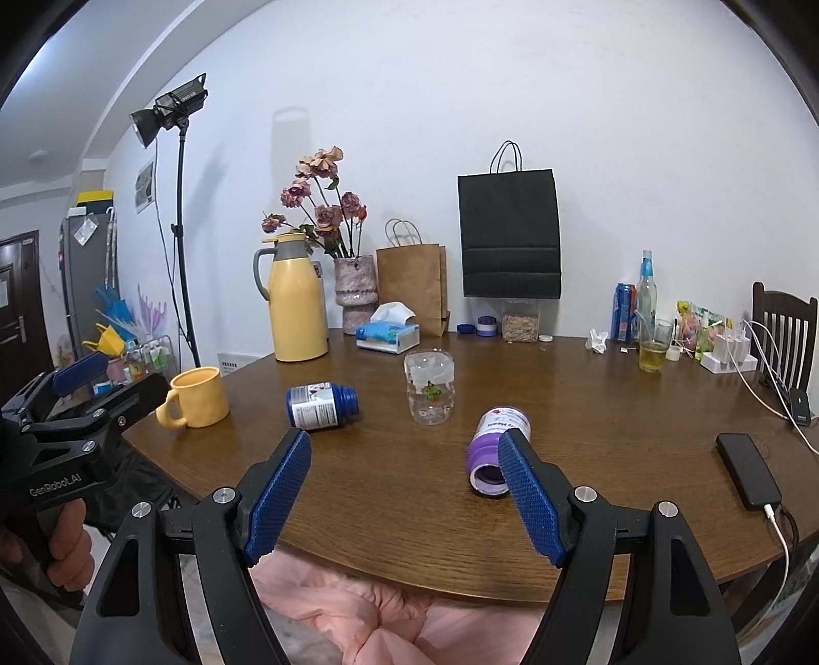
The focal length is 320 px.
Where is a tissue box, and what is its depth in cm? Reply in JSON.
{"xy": [379, 335], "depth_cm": 76.6}
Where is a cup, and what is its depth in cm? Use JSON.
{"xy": [197, 391], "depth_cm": 41.9}
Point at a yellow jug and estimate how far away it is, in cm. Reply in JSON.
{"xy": [294, 294], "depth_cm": 69.7}
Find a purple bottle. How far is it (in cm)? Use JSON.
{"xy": [487, 481], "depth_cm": 28.2}
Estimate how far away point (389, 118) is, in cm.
82.0
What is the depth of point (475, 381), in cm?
58.1
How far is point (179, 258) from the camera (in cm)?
87.1
